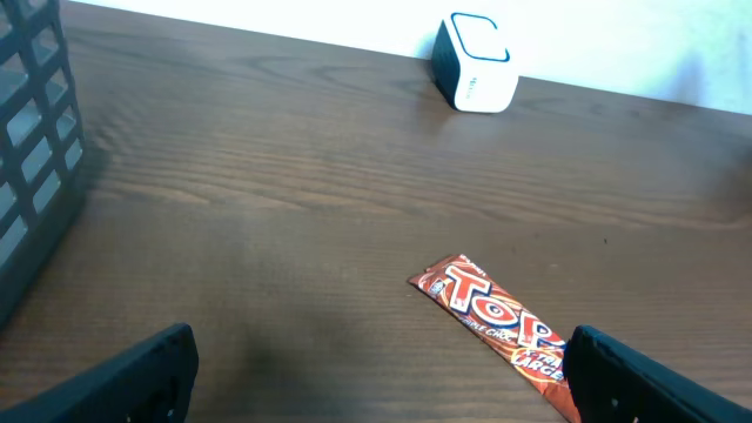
### Going 37 cm along the direction the fingers point: short of the long red candy bar seen at (452, 282) still? Reply YES or NO.
NO

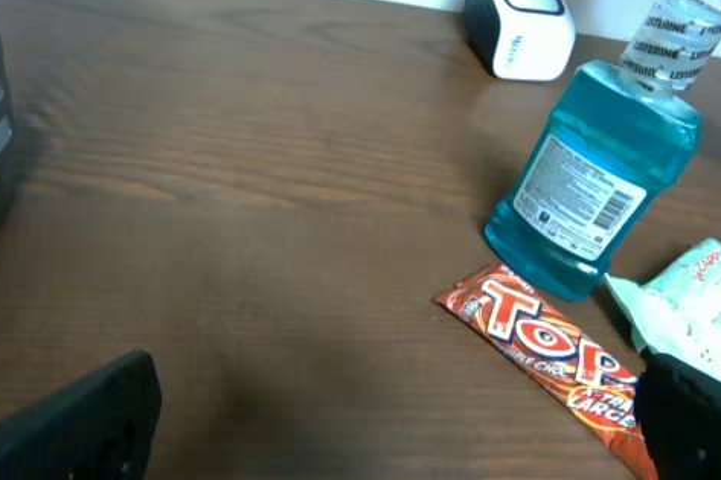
### Going 20 cm along the direction the fingers point: short of the mint-green plastic wipes packet seen at (708, 317) still? Reply YES or NO.
NO

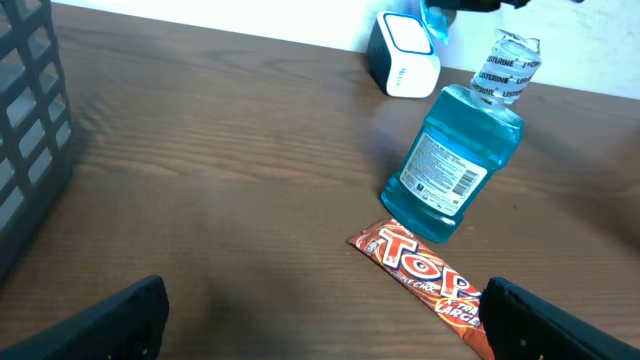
### Going 70 cm along the direction the fingers point: short of the white barcode scanner seen at (403, 59) still? Reply YES or NO.
NO

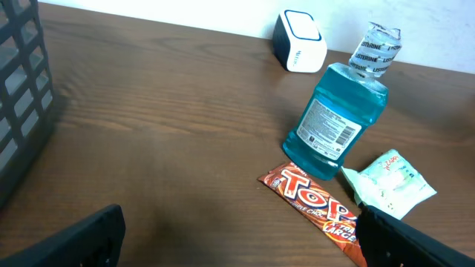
### Going 21 cm along the direction the fingers point: short of the bottle seen at (349, 100) still? Reply YES or NO.
NO

